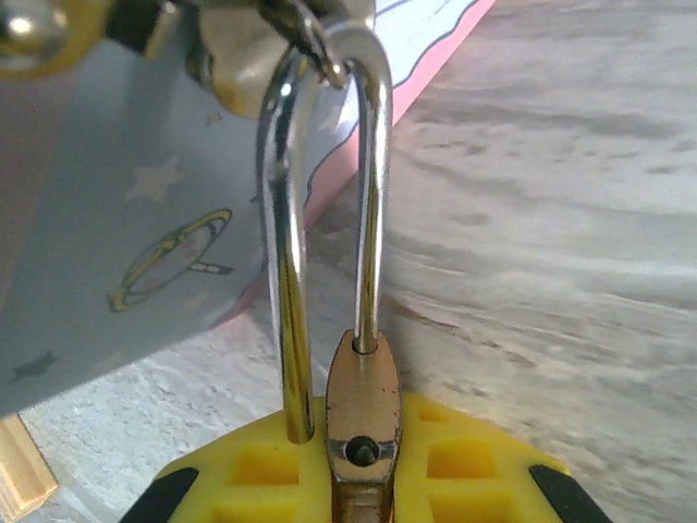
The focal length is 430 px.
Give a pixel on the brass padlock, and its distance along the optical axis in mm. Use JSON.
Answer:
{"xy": [364, 409], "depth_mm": 71}

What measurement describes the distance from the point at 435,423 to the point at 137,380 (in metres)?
0.110

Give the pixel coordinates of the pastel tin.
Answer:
[120, 218]

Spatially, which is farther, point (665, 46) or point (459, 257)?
point (459, 257)

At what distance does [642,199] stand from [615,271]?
12 mm

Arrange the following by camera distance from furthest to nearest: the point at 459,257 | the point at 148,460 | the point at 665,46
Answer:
1. the point at 148,460
2. the point at 459,257
3. the point at 665,46

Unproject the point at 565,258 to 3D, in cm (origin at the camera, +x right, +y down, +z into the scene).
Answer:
(3.8, 0.0, 7.4)

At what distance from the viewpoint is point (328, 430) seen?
0.068 m

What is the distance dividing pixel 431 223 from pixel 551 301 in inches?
1.02

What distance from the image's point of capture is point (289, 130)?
49 mm

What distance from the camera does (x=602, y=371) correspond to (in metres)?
0.074

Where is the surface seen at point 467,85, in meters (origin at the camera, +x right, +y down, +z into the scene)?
(0.022, -0.032, 0.077)

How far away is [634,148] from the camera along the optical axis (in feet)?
0.217

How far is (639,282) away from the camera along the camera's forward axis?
6.9cm

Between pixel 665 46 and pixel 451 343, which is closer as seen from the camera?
pixel 665 46

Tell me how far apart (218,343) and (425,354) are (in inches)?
2.39

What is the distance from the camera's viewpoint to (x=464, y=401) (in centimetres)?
8.7

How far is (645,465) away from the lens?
73 mm

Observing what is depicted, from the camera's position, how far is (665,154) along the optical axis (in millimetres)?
64
